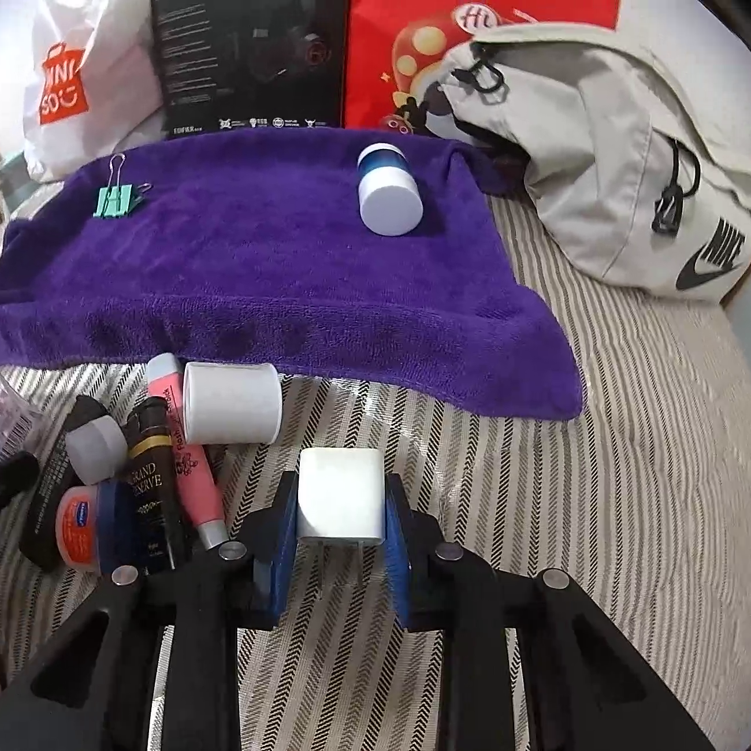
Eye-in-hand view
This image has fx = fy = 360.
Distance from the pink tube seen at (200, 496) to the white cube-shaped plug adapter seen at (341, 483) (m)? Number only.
0.050
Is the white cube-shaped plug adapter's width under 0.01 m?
no
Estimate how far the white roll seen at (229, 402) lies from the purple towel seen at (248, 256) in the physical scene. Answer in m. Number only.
0.108
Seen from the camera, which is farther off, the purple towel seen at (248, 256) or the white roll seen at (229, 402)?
purple towel
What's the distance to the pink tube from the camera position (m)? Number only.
0.112
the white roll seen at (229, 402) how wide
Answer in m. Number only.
0.033
